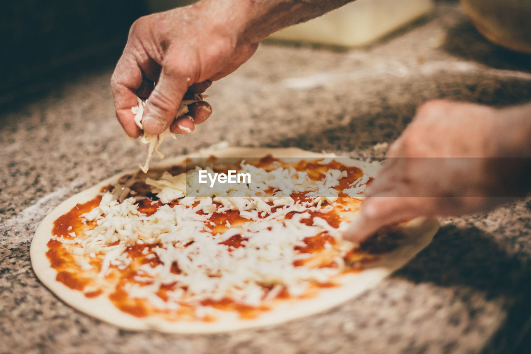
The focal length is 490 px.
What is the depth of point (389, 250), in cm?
38.2
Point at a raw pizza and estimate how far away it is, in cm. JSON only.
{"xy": [218, 243], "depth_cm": 40.6}
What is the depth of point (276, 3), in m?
0.451
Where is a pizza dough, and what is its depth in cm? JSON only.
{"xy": [227, 319], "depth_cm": 34.4}
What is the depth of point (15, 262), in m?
0.422
